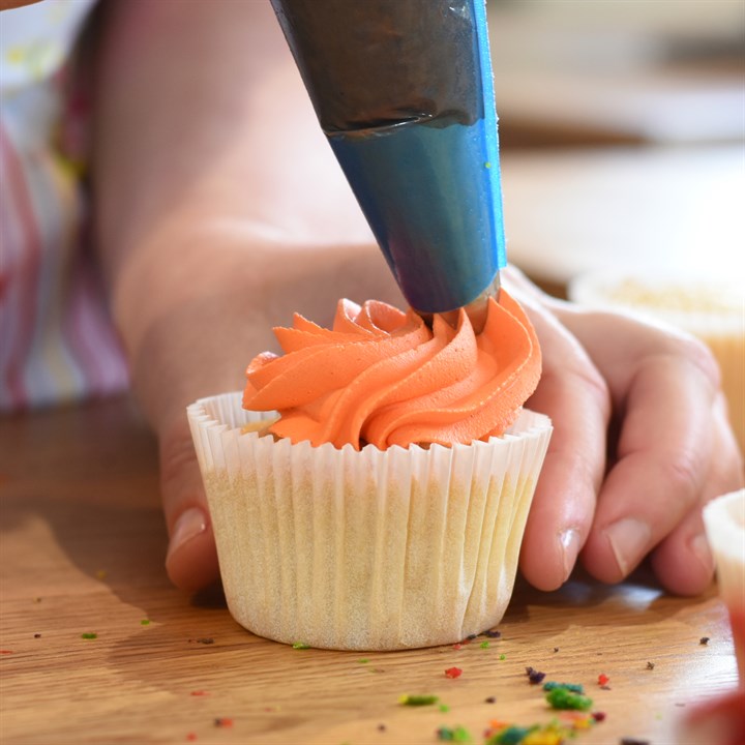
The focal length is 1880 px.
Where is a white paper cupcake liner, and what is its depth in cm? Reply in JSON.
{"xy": [365, 530], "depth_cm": 35.2}
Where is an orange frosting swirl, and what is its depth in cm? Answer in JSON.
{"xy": [396, 377], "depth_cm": 35.8}
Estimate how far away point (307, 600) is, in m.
0.357
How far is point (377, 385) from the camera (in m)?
0.357
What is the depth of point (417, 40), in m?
0.315
